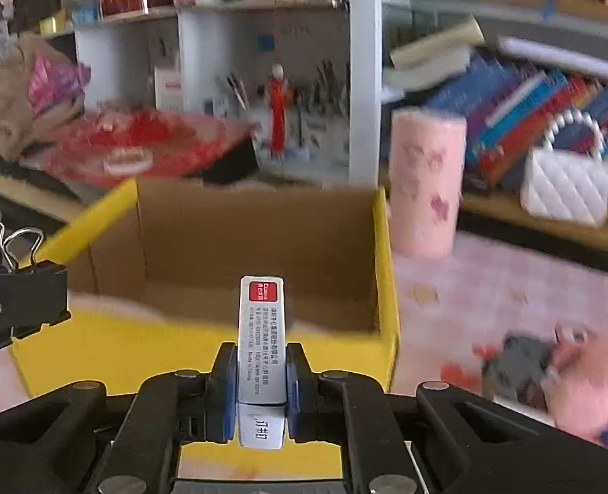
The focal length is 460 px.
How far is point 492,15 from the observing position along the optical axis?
22.88 inches

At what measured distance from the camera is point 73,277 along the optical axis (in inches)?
12.60

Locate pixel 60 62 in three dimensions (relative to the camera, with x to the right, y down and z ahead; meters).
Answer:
(-0.620, -0.483, 1.001)

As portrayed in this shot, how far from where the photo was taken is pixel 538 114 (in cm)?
56.3

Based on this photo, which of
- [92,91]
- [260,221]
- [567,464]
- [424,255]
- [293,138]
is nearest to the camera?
[567,464]

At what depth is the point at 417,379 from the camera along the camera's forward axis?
0.351 metres

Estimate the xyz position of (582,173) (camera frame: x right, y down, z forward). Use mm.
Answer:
(362, -92, 510)

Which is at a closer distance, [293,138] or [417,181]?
[417,181]

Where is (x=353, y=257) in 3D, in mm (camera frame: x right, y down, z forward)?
(45, 9, 417)

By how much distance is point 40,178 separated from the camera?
0.701 meters

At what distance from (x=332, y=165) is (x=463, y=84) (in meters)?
0.292

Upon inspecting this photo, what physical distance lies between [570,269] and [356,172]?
33.5cm

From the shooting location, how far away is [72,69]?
39.47 inches

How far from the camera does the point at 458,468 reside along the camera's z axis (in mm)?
63

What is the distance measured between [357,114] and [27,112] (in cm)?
81.1

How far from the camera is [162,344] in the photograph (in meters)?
0.225

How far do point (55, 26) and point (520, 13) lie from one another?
1199 mm

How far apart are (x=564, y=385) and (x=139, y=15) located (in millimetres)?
950

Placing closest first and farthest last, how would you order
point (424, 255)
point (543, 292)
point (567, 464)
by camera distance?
point (567, 464) → point (543, 292) → point (424, 255)

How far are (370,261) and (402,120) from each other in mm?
174

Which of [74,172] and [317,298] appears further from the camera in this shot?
[74,172]

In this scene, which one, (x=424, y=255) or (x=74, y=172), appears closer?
(x=424, y=255)

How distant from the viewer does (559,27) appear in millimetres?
536
